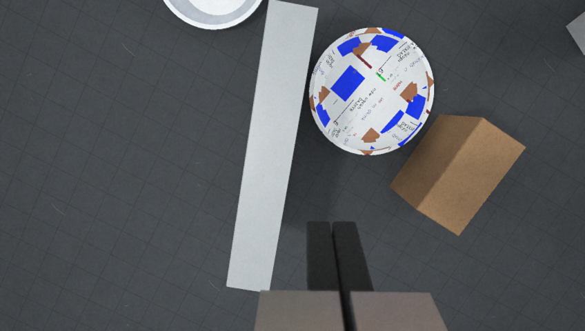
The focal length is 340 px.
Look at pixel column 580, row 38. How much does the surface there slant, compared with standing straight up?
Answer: 0 degrees
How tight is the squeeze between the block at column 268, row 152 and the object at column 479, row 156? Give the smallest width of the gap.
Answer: 101 mm
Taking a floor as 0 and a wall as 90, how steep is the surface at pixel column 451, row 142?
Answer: 90 degrees
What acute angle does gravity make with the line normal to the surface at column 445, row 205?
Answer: 0 degrees
